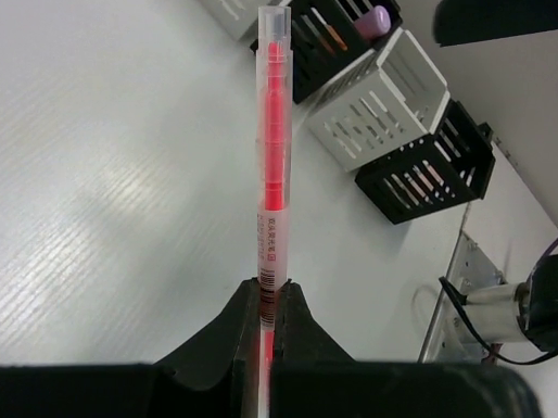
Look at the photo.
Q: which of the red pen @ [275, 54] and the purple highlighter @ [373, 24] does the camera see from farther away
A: purple highlighter
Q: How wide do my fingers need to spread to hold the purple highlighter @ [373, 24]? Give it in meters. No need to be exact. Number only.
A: 0.03
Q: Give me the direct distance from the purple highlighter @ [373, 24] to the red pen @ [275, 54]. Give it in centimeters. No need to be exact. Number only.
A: 29
